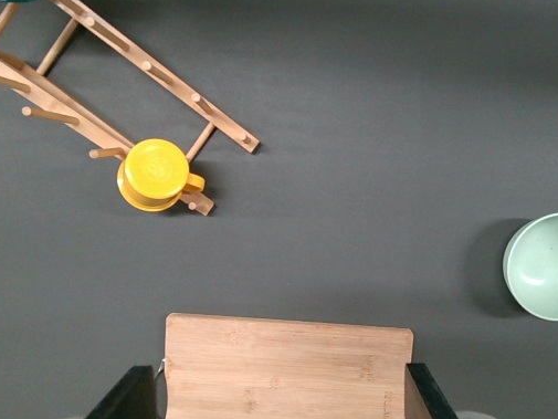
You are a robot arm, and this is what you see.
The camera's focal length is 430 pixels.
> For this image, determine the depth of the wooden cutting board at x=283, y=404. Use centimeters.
roughly 56.9 centimeters
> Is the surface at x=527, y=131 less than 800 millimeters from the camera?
yes
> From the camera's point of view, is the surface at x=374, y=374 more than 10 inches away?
yes
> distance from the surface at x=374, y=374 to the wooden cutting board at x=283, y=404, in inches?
roughly 5.1 inches
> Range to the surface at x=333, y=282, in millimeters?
roughly 569 millimeters
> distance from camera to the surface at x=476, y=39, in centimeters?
roughly 54.1 centimeters
